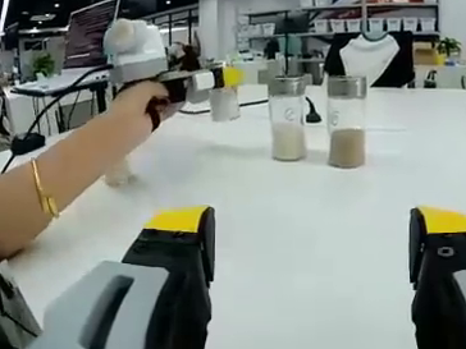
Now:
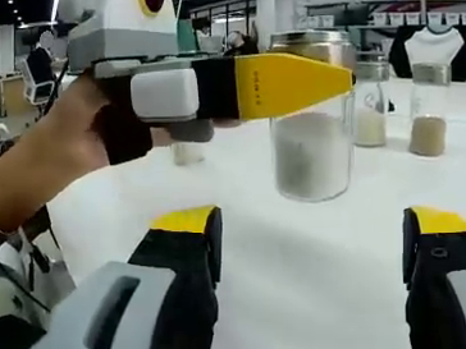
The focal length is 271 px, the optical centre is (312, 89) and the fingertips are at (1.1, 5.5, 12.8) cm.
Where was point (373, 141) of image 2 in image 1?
[291, 155]
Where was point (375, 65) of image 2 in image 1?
[290, 80]
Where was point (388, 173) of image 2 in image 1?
[308, 186]
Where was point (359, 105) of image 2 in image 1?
[278, 119]
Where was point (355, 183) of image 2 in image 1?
[274, 197]
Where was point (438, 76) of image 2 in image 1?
[352, 89]
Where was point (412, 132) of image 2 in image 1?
[331, 144]
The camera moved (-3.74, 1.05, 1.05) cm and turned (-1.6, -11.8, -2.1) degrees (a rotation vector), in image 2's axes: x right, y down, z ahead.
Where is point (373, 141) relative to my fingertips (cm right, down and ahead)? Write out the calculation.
Match in image 1: (291, 155)
Lens distortion: small
Corrected for the turn = (291, 155) rotated by (1.6, 11.8, 2.1) degrees = (345, 147)
Disparity in x = 345 - 373 = -28 px
Pixels from centre = 345 - 312 = 33 px
Depth = (focal length · move right - pixels from centre · move ahead) / disparity = (271 · (-3.74) - 33 · 1.05) / (-28) = (-1013.54 - 34.65) / (-28) = -1048.19 / (-28) = 37.4 cm
Right of the camera ≈ 8.7 cm
Down from the camera ≈ 7.5 cm
From the fingertips = (right, down, depth) - fingertips = (8.7, 7.5, 37.4) - (1.1, 5.5, 12.8) = (7.6, 2.0, 24.6) cm
Between the fingers? no
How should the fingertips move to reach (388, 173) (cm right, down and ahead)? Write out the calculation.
Match in image 1: (308, 186)
Lens distortion: too large to triangulate
Estimated depth ≈ 30.0 cm
Right of the camera ≈ 9.0 cm
Down from the camera ≈ 9.9 cm
From the fingertips = (right, down, depth) - fingertips = (9.0, 9.9, 30.0) - (1.1, 5.5, 12.8) = (7.9, 4.4, 17.2) cm
Between the fingers? no
